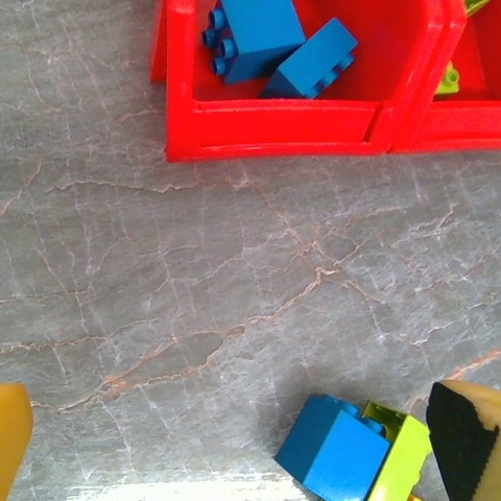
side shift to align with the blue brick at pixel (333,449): right: 5.1 centimetres
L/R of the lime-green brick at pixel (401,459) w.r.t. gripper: right
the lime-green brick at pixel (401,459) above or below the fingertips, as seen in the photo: below
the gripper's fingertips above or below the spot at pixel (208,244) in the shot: below
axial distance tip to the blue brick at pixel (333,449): 6.1 centimetres
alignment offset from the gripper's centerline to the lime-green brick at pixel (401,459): right: 8.6 centimetres, down: 10.4 centimetres
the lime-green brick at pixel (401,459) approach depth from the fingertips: 6.5 centimetres
